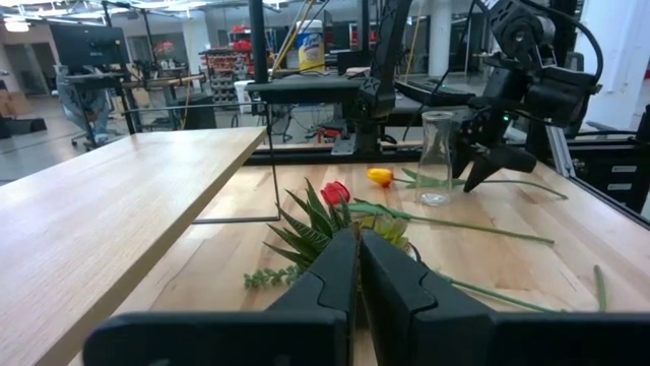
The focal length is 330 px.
Along the camera's viewing axis, the vase near x=434, y=167 is 52 centimetres out.
The fingertips would come level with the green leaf near x=315, y=237 after a forward move of 17 centimetres.
Straight-line range from the fingertips to the red tulip near x=330, y=194: 44 centimetres.
You point straight at the stem near x=601, y=290 after moving 28 centimetres to the right and 17 centimetres down.
